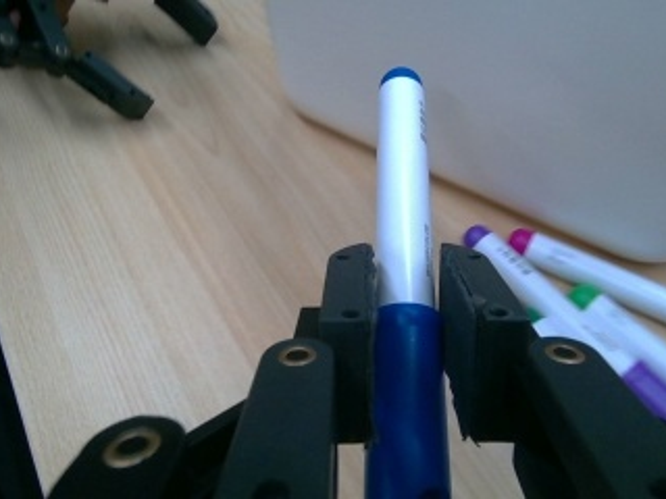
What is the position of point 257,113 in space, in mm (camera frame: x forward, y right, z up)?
(284, -46, 84)

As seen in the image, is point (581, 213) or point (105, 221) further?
point (105, 221)

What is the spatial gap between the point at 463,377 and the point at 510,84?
0.433ft

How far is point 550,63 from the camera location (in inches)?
6.05

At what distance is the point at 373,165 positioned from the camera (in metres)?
0.26

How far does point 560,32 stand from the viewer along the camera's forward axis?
0.14 m

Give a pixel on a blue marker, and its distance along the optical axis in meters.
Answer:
[402, 208], 0.124 meters

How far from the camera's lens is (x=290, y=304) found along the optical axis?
208mm

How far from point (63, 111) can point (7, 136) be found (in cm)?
3.3

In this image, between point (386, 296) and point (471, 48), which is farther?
point (471, 48)

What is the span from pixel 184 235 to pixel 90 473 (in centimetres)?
18.6

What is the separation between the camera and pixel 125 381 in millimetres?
191

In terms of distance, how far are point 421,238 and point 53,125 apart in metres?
0.26

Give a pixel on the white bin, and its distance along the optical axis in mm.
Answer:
(575, 115), 163 mm

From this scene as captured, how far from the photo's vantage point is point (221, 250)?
0.742ft

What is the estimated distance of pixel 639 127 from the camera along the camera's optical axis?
0.498 ft

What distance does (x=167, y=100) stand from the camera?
0.963 ft

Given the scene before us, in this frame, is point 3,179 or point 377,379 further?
point 3,179

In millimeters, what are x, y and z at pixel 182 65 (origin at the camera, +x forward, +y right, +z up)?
(314, -102, 125)
